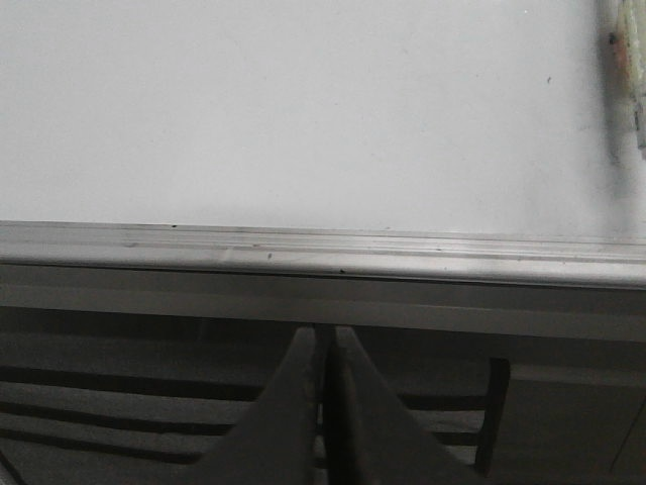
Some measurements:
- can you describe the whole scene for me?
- a plain, pale flat surface fills the top half, with a shiny metal-looking strip running along its lower edge. below that it's dark, with a few black bars running across and a blurry dark shape in the middle. something with yellowish and reddish marks is partly visible at the top right.
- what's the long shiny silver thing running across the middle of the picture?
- it looks like a metal edge strip or rail along the pale surface.
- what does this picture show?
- it shows a pale flat surface edged with a silvery strip, above a dim area with dark bars and a blurry dark shape in the middle.
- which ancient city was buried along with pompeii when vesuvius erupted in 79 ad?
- herculaneum was buried in that eruption too.
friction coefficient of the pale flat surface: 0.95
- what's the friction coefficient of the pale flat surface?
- the friction coefficient of the pale flat surface is 0.95.
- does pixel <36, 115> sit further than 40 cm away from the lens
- No.
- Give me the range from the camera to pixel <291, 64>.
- Approximately 24 cm.
